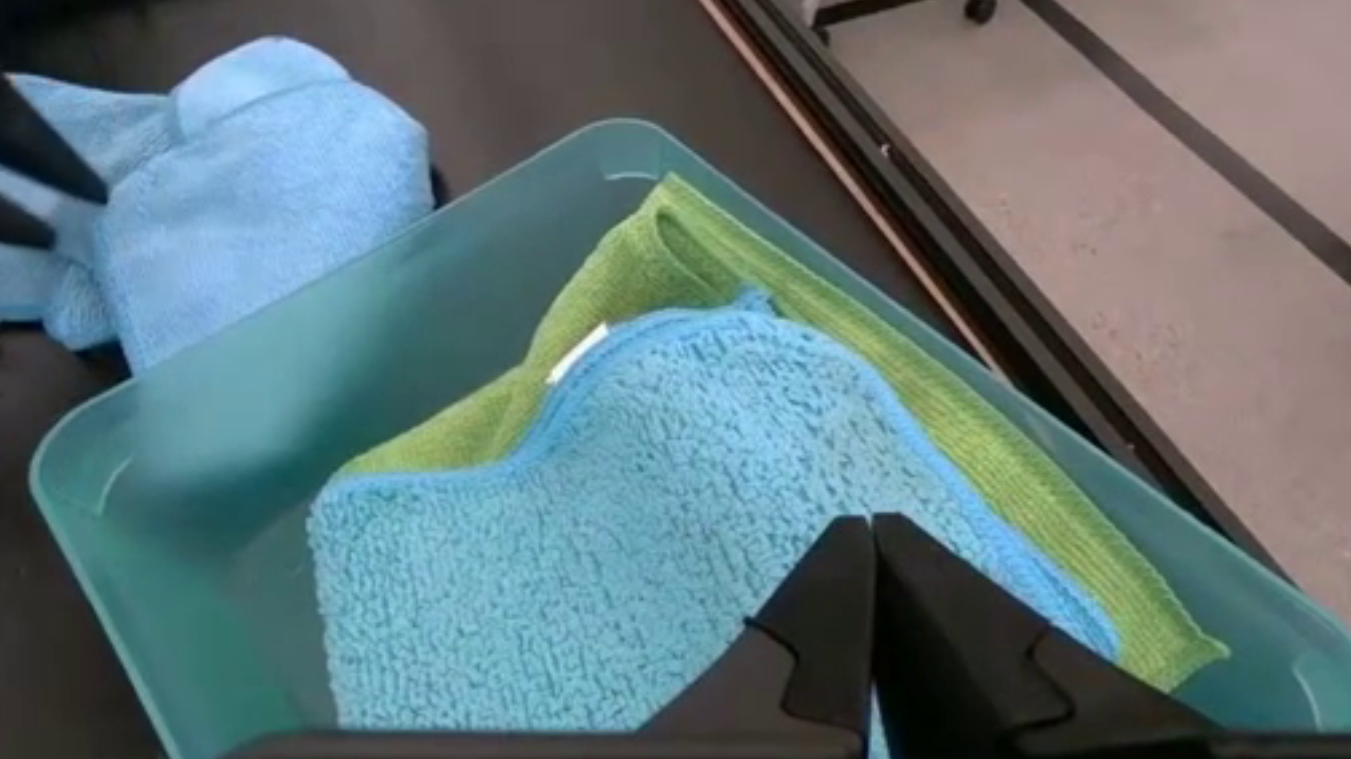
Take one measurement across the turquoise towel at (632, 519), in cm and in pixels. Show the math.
Physical size ≈ 15.1 cm
Edge pixels: (318, 565), (958, 473)
Apparent size = √((958 − 318)² + (565 − 473)²) = 647 px
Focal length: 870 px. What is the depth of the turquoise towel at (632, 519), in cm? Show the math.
Depth = focal length × physical size / apparent size = 870 × 15.1 / 647 = 20.3 cm
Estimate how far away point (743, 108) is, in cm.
39.1
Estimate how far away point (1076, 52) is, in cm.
182.6
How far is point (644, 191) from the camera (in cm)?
28.2
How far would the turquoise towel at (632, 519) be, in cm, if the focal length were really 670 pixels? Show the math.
Depth = focal length × physical size / apparent size = 670 × 15.1 / 647 = 15.6 cm
